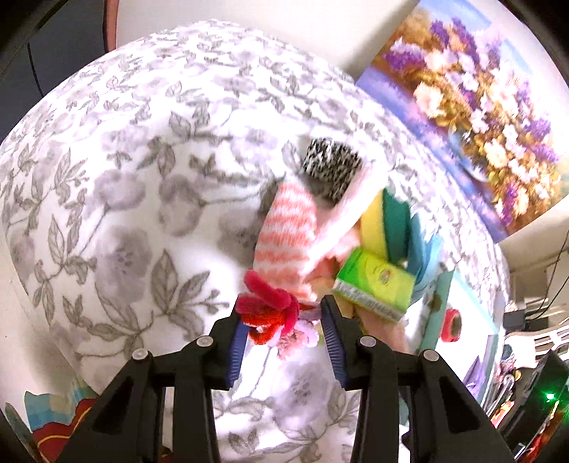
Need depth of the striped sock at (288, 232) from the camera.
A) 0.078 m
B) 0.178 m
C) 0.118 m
B)
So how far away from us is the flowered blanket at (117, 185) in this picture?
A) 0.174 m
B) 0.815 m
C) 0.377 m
A)
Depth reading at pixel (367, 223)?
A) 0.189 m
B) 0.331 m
A)
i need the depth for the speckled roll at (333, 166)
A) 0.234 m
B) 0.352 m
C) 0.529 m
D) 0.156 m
A)
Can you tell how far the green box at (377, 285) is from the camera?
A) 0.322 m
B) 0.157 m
B)
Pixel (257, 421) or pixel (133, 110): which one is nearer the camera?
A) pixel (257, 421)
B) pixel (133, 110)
A)
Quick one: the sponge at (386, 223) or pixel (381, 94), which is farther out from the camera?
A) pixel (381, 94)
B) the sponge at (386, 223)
A)
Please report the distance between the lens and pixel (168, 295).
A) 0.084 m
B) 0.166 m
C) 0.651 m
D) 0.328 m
B)
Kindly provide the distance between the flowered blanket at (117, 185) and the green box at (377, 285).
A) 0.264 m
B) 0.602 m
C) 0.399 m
A)
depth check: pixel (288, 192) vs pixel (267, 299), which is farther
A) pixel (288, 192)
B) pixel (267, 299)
A)
